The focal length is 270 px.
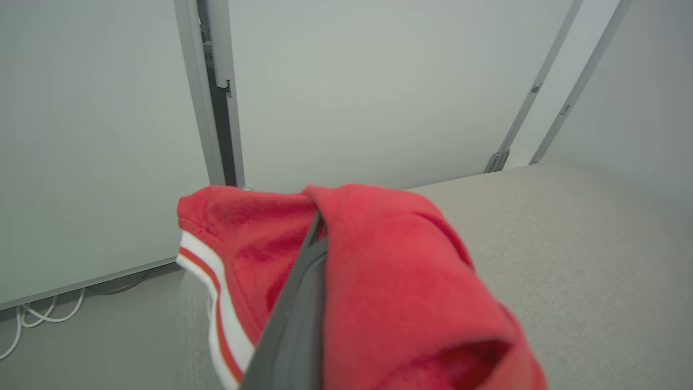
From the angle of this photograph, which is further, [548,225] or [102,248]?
[102,248]

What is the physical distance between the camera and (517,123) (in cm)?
101.5

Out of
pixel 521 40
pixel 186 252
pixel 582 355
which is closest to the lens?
pixel 186 252

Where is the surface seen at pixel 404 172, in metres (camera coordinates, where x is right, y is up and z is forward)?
(0.204, 0.071, 0.893)

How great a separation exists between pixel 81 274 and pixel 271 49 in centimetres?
64.6

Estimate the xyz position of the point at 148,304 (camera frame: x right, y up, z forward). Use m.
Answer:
(-0.483, -0.274, 0.637)

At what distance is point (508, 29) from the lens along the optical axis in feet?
2.336

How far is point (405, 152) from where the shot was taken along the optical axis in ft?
2.744

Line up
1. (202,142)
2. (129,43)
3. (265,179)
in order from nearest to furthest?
(129,43) → (202,142) → (265,179)

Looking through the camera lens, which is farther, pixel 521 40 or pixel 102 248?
pixel 521 40

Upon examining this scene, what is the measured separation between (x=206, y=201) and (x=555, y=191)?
2.311 ft

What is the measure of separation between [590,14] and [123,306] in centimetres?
152.8

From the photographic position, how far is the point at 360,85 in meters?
0.622

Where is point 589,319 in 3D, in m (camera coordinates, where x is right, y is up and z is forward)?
(0.313, -0.160, 0.318)

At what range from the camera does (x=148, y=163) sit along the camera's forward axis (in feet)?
1.651

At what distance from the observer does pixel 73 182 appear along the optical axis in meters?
0.458

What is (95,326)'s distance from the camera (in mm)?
578

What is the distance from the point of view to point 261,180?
0.660 meters

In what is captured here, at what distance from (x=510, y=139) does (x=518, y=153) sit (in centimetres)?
7.7

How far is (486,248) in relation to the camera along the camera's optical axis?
0.401 meters

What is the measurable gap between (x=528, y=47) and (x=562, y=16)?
0.474 ft

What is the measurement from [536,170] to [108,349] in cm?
110.5

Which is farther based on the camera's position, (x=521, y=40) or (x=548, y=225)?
(x=521, y=40)
